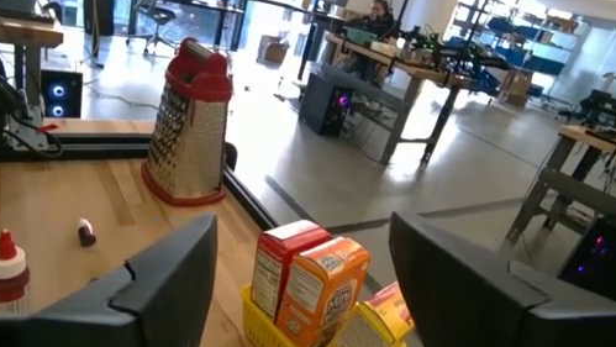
distance camera to the surface at column 277, row 179:
2.70 meters
estimated depth of the surface at column 433, row 122:
4.15 meters
the surface at column 364, row 200 compared to the surface at column 233, row 161, nearer:
the surface at column 233, row 161
straight-line distance the surface at column 277, row 179 to the surface at column 233, row 161:
1.90 meters
